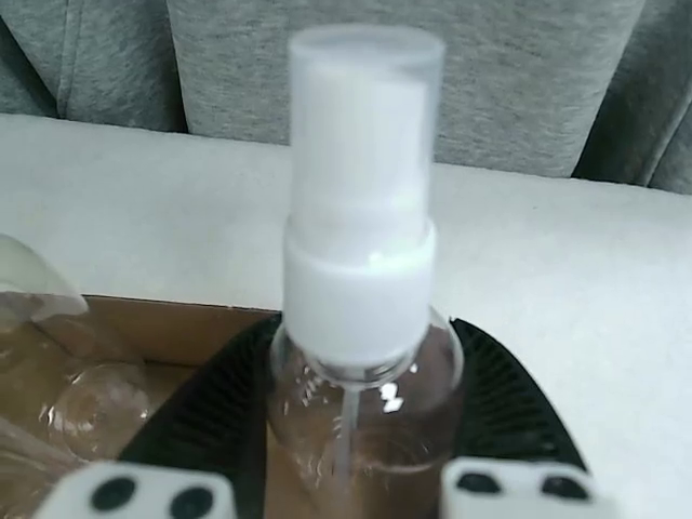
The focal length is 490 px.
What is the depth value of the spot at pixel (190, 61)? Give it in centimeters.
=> 20.6 cm.
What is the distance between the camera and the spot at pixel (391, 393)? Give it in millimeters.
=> 105 mm.
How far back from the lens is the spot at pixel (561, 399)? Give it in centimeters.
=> 19.7 cm.
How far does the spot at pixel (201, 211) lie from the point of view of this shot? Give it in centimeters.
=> 23.6 cm.
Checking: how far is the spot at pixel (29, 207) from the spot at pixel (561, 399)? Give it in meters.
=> 0.253 m.
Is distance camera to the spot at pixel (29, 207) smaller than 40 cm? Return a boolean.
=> True
